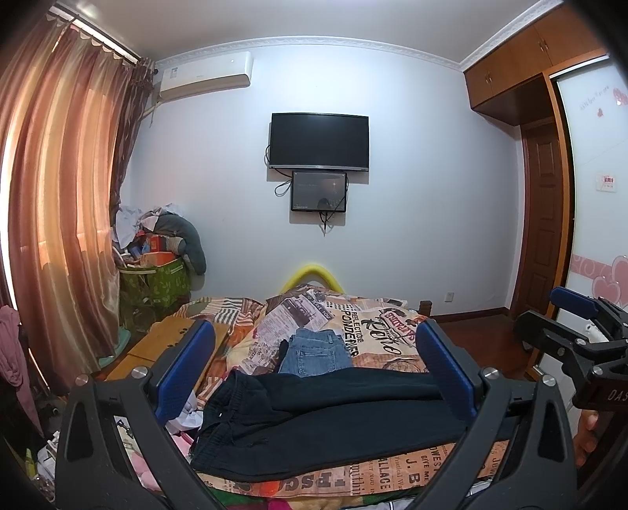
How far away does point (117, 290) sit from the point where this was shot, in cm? around 125.5 cm
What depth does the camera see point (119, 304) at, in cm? around 136.3 cm
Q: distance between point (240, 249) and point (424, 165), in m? around 1.610 m
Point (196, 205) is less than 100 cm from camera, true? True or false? false
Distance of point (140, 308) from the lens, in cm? around 144.6 cm
